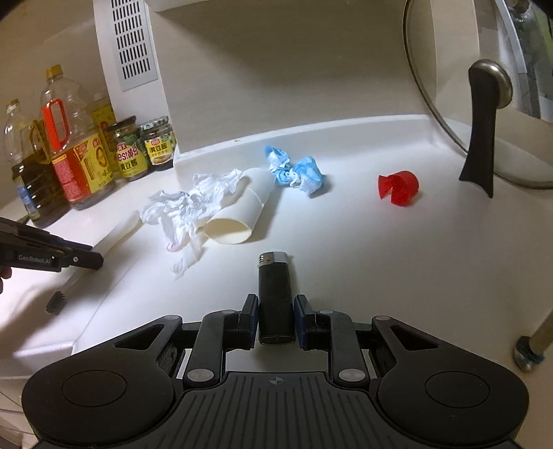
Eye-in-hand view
Tell me the distance from the viewpoint to the point at x=462, y=144. (in mm)
Answer: 334
Guess how far the jars at x=143, y=152 is from the lens. (in mm)
Answer: 445
Distance between the jars at x=143, y=152 and the point at x=254, y=65 please
(in mm)
Answer: 293
How do the point at x=398, y=330 and the point at x=199, y=201 compare, which is closer to the camera?
Answer: point at x=398, y=330
Tell me how far into the scene the point at x=310, y=265 sits, measured from the camera. (in mm)
Answer: 207
Where along the depth axis is the point at x=467, y=311, counting from the camera in mm?
Answer: 143
Estimate the distance from the camera to the point at x=214, y=262. (in mm)
Answer: 225
What's the depth to the point at x=254, y=65 in mm?
Answer: 279
